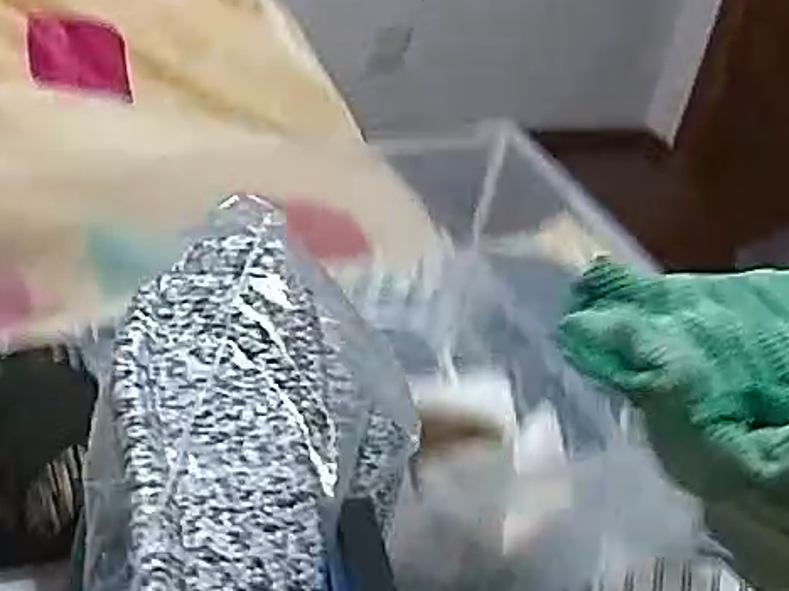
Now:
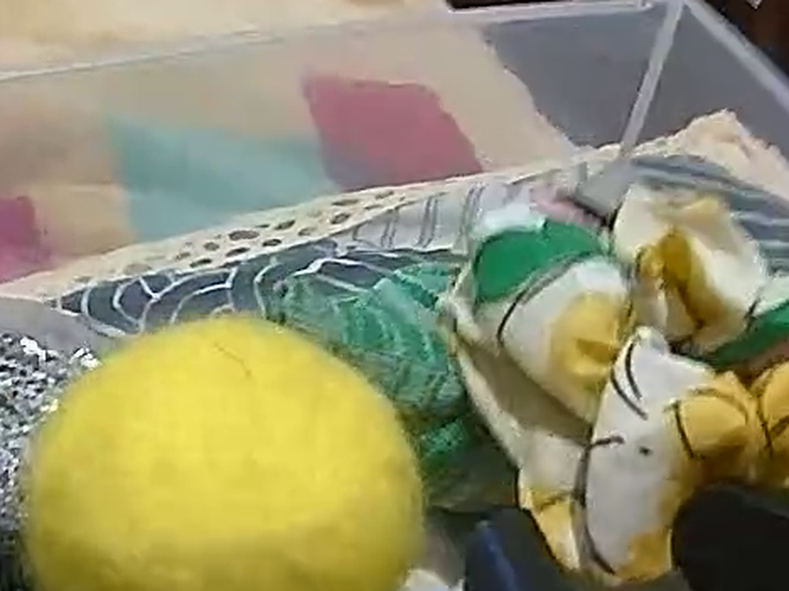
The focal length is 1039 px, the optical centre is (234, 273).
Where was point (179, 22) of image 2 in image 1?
[141, 149]
